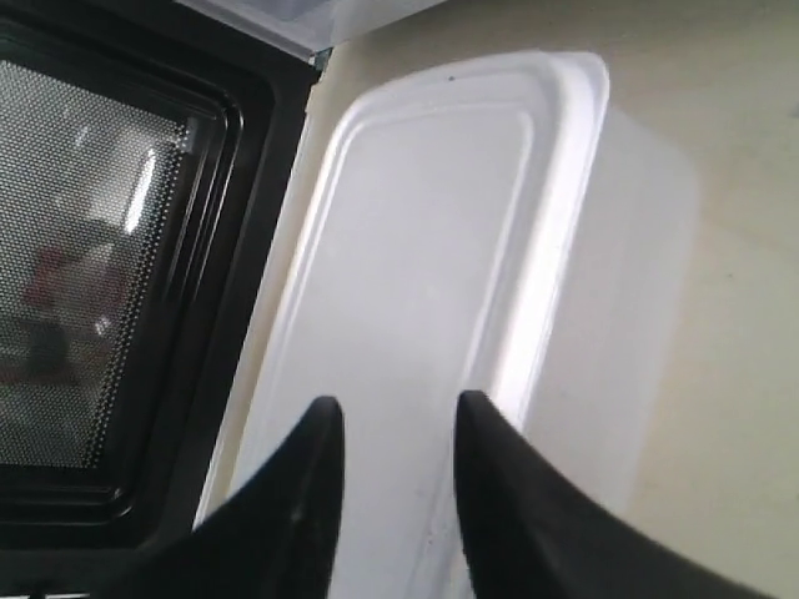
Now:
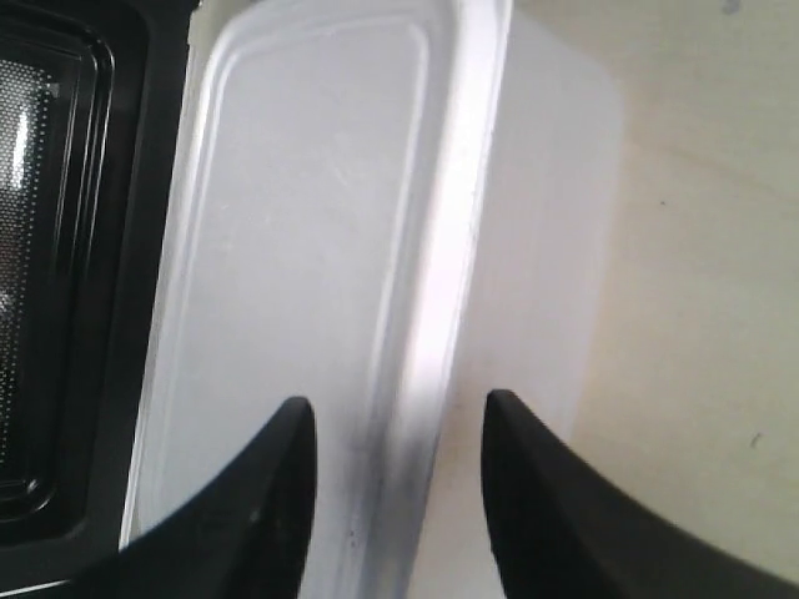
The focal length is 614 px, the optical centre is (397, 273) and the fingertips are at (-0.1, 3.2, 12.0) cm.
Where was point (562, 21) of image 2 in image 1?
[651, 115]
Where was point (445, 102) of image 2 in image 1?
[544, 175]
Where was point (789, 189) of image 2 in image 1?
out of view
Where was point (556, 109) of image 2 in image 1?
[640, 188]
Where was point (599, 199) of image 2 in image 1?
[673, 268]
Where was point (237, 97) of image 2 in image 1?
[357, 161]
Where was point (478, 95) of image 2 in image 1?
[574, 169]
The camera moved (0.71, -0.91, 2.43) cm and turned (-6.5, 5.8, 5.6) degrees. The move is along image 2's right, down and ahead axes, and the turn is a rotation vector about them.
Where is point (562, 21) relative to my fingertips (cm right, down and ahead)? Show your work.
Match in image 1: (651, 115)
Lens distortion: small
With the camera's turn undone = (651, 115) rotated by (6.5, -5.8, -5.6) degrees = (569, 24)
Parallax in x = 569 - 562 = 7 px, too small to triangulate
Depth ~ 17.7 cm
Right of the camera = (x - centre x) * depth / focal length = (562 - 397) * 17.7 / 614 = 4.8 cm
Down from the camera = (y - centre y) * depth / focal length = (21 - 273) * 17.7 / 614 = -7.3 cm
Offset = (right, down, depth) - fingertips = (4.8, -7.3, 17.7) - (-0.1, 3.2, 12.0) = (4.9, -10.5, 5.7) cm
Between the fingers? no
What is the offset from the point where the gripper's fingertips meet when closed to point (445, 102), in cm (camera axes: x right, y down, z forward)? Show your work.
Match in image 1: (544, 175)
Lens distortion: small
With the camera's turn undone = (544, 175) rotated by (6.5, -5.8, -5.6) degrees = (469, 93)
Parallax in x = 469 - 445 = 24 px
Pixels from centre = 469 - 397 = 72 px
Depth = (focal length * move right - pixels from centre * move ahead) / parallax = (614 * 0.71 - 72 * 2.43) / 24 = (435.94 - 174.96) / 24 = 260.98 / 24 = 10.9 cm
Right of the camera = (x - centre x) * depth / focal length = (445 - 397) * 10.9 / 614 = 0.9 cm
Down from the camera = (y - centre y) * depth / focal length = (102 - 273) * 10.9 / 614 = -3.0 cm
Offset = (right, down, depth) - fingertips = (0.9, -3.0, 10.9) - (-0.1, 3.2, 12.0) = (1.0, -6.2, -1.1) cm
Between the fingers? no
